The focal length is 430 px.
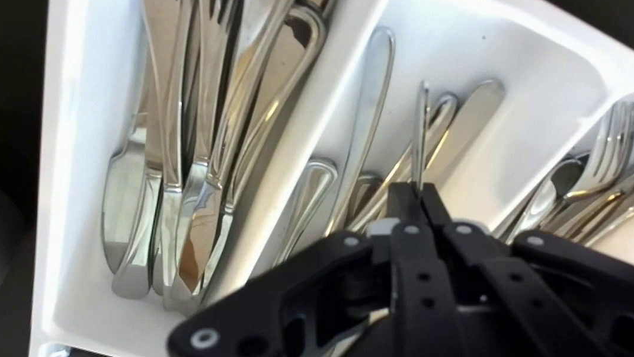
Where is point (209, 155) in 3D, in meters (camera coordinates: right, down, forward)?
(-0.052, -0.011, 0.213)

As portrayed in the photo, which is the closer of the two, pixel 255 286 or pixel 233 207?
pixel 255 286

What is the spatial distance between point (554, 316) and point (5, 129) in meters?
0.27

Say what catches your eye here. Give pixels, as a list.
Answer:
- thin silver utensil [420, 131]

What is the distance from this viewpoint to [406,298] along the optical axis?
0.296 ft

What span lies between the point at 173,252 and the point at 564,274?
0.695 feet

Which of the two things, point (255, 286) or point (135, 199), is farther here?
point (135, 199)

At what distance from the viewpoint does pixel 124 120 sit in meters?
0.22

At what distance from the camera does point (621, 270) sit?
104 mm

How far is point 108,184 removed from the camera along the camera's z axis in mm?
241

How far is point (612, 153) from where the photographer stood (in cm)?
20.7

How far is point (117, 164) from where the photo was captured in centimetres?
23.2

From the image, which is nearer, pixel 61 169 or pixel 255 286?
pixel 255 286

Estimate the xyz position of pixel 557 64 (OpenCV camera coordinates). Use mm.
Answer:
(100, -48, 177)

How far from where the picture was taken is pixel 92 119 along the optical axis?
0.20 meters

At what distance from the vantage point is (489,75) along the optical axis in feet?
0.64

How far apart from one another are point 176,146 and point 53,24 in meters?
0.08

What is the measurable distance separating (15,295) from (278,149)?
0.24m
